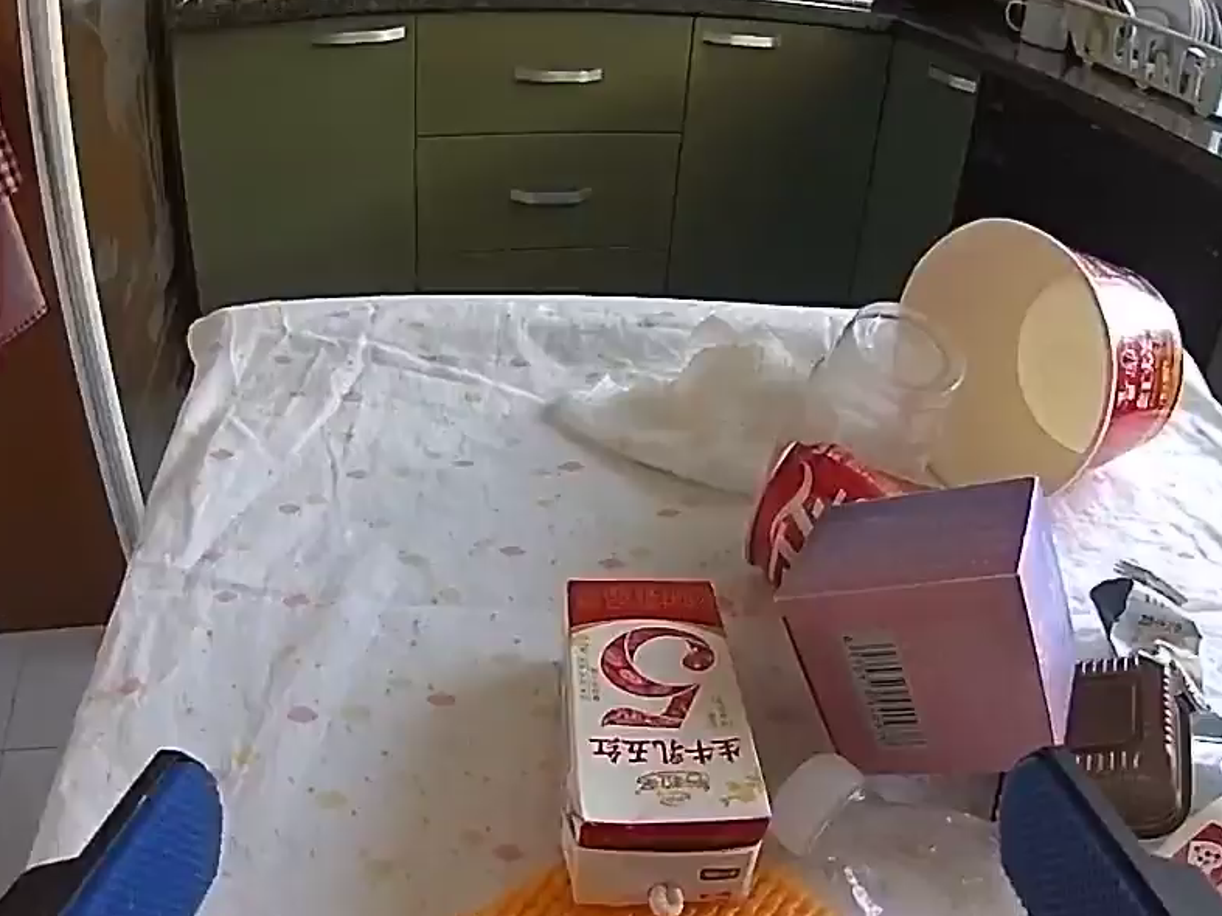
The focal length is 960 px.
Of the two upright gridlines in a rule-of-thirds overlay, which one, left or right, is closer to the lilac box at <927, 626>?
Options: left | right
right
If I poke the lilac box at <927, 626> on its left side, will it slide toward the centre of the photo?
Options: no | yes
no
